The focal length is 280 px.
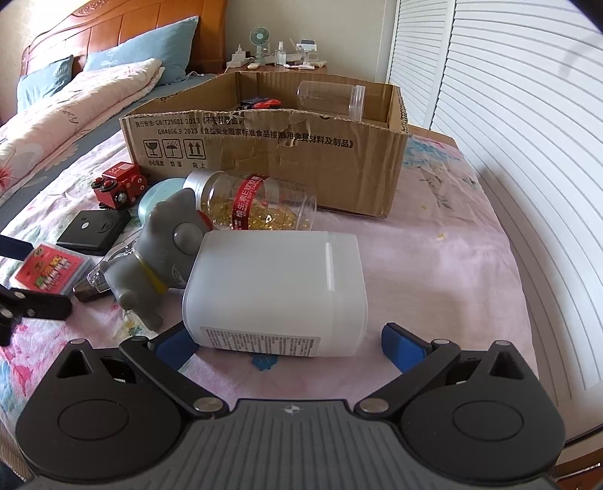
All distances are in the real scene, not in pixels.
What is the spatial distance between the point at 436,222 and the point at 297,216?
0.13m

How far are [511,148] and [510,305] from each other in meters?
0.35

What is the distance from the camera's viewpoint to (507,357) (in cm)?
6.8

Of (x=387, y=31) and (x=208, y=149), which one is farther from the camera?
(x=387, y=31)

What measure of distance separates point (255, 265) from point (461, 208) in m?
0.22

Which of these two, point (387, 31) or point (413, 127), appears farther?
point (387, 31)

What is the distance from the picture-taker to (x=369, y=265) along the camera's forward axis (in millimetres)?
187

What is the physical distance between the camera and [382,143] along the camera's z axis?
16.9 centimetres

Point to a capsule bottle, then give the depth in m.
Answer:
(256, 204), 0.170 m

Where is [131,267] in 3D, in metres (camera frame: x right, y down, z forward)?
(-0.088, 0.005, 0.134)

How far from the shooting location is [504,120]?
34.4 cm

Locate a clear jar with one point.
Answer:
(331,98)

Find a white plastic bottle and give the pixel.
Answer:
[275, 294]

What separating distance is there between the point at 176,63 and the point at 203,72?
0.18 m

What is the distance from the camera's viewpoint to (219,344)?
12.9 cm

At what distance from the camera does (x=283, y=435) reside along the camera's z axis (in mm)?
47

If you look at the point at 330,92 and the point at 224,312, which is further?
the point at 330,92

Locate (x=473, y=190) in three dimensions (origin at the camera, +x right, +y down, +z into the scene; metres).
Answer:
(0.206, -0.078, 0.267)

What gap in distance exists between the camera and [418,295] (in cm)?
16.8

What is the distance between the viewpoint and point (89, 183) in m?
0.26

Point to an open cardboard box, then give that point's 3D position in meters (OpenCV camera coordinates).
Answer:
(264, 151), at (-0.022, -0.079, 0.197)
